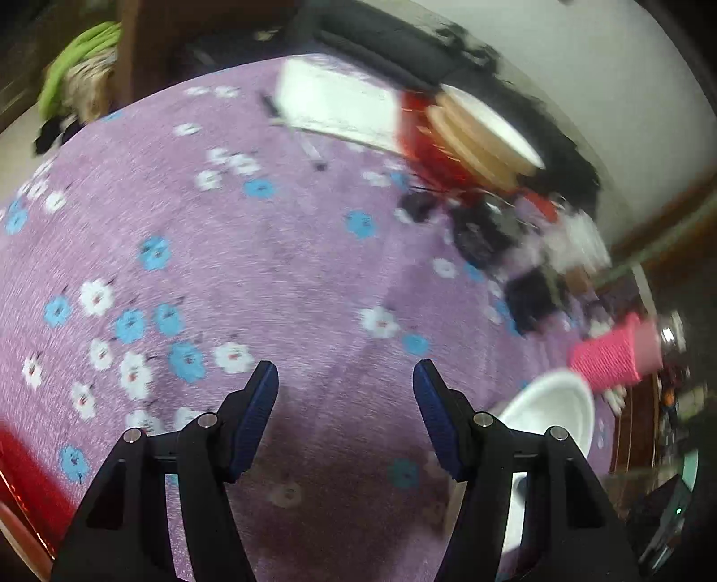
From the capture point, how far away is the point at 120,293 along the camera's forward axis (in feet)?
0.394

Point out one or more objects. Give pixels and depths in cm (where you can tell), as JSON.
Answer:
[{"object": "notepad", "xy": [336, 105], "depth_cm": 27.6}, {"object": "pink knitted bottle cover", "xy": [612, 358]}, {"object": "red dish", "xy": [421, 147], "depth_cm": 25.5}]

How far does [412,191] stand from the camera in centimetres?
26.0

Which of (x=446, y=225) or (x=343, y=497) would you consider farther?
(x=446, y=225)

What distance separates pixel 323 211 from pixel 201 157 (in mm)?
110

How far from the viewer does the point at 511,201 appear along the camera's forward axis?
0.895 feet

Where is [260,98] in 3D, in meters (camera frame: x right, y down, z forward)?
(-0.093, -0.211, 0.233)

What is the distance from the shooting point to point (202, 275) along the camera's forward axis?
148 millimetres

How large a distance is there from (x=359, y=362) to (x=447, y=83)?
48.61 inches

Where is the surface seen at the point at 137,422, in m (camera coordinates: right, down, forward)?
(-0.108, 0.067, 0.100)

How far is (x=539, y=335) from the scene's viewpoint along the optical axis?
26.2cm

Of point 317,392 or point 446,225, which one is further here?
point 446,225

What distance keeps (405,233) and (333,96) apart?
215 millimetres

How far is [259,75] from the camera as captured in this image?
0.252 meters

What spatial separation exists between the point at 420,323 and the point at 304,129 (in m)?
0.212

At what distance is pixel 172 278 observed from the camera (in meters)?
0.139

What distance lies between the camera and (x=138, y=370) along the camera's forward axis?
0.366 ft

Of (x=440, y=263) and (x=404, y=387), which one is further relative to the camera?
(x=440, y=263)
